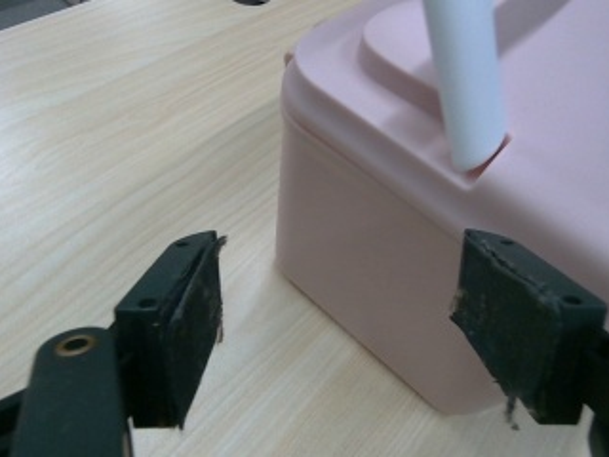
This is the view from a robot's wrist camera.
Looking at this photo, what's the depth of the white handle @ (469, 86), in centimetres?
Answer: The white handle @ (469, 86) sits about 10.5cm away.
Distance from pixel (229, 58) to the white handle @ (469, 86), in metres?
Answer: About 0.319m apart.
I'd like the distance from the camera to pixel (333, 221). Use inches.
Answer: It's about 7.1in away.
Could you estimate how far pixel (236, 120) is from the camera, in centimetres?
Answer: Roughly 33.3cm.
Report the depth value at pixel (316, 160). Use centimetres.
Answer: Around 16.0cm.
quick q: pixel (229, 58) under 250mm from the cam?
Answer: Nope
